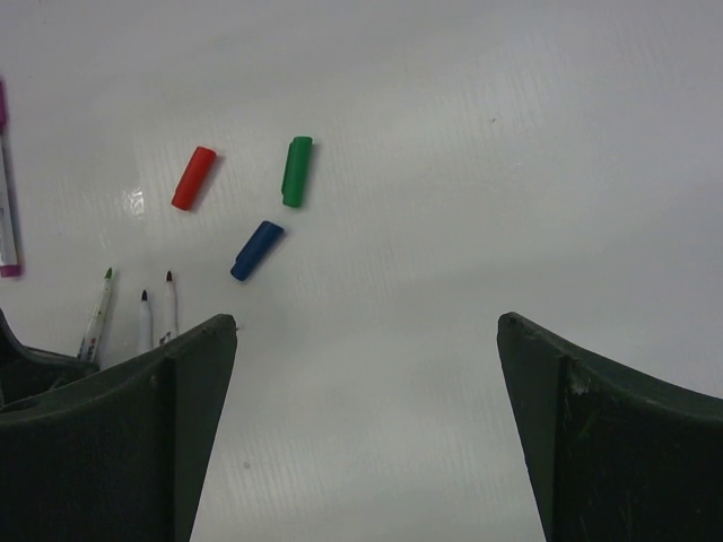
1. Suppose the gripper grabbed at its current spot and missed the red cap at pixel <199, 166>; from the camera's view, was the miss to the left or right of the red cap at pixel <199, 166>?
Right.
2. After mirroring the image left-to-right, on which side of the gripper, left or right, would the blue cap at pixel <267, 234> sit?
Right.
